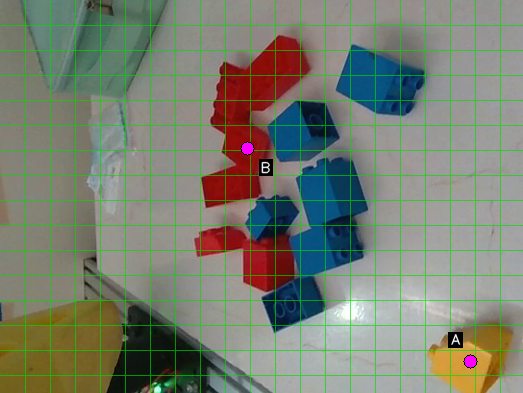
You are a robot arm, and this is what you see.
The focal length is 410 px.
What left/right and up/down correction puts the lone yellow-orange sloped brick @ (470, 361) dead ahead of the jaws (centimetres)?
right 7.8, down 11.3
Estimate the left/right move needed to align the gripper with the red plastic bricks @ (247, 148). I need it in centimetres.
left 6.5
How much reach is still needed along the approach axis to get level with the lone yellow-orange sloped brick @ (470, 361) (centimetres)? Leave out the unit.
8.1
